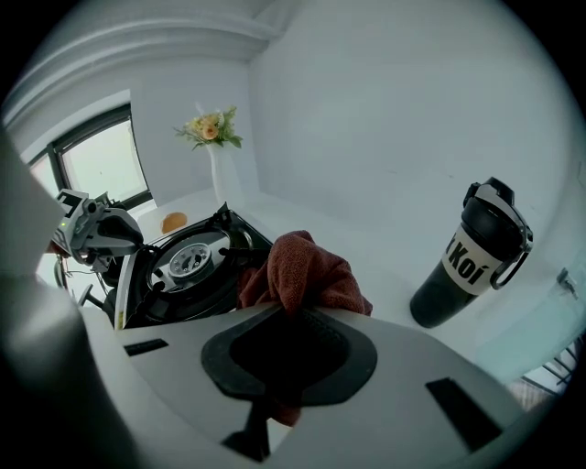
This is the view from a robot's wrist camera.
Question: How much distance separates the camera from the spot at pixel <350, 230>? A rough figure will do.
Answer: around 0.38m

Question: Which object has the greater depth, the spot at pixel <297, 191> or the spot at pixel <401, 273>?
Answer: the spot at pixel <297, 191>

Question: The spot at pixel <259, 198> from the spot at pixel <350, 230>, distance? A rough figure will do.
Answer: around 0.38m

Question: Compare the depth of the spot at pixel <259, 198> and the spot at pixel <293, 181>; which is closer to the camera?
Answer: the spot at pixel <259, 198>

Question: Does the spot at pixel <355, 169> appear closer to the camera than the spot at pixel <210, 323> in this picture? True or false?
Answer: false

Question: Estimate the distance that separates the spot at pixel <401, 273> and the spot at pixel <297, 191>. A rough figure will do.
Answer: around 0.96m

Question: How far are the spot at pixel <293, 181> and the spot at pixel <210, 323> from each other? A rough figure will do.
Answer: around 1.11m

